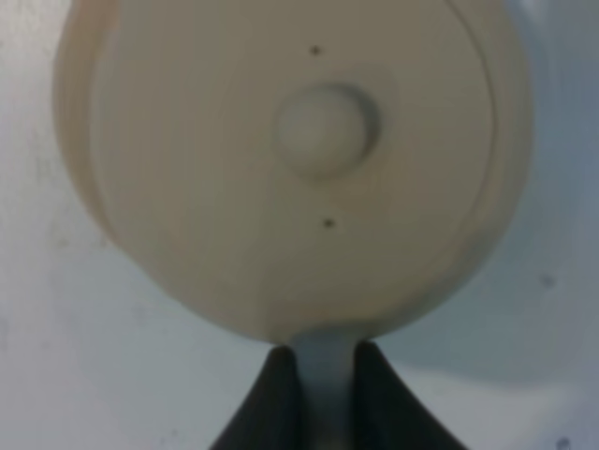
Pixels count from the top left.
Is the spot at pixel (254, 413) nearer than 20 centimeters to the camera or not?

yes

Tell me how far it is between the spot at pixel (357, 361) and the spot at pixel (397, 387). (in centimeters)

It's about 1.1 centimeters.

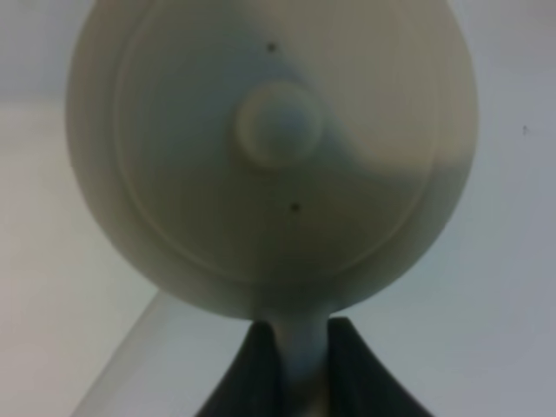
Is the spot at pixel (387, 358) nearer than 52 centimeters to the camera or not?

yes

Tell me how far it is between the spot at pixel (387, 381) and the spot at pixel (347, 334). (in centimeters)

It's about 1.8 centimeters.

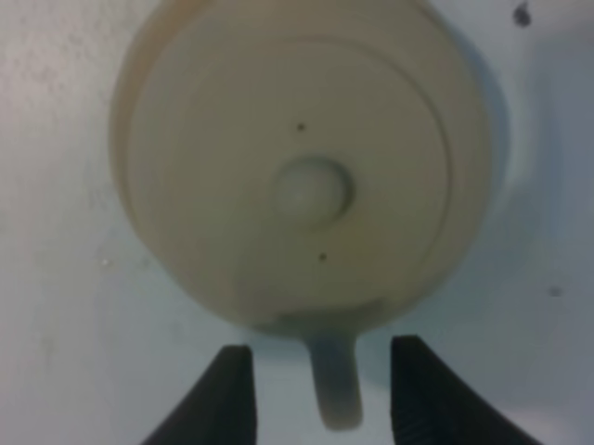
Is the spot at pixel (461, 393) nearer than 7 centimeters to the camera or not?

no

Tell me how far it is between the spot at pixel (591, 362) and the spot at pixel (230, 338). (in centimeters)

It's about 12.0 centimeters.

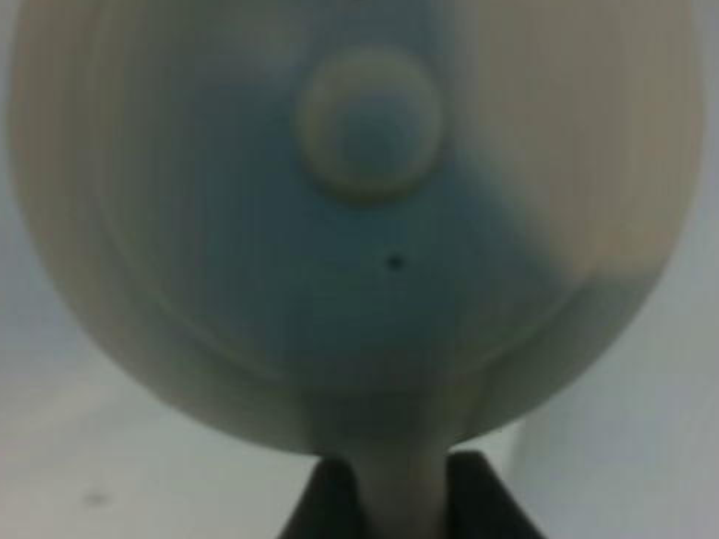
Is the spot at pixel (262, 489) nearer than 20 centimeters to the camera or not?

no

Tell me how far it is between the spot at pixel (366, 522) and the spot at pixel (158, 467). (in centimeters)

It's about 18.2 centimeters.

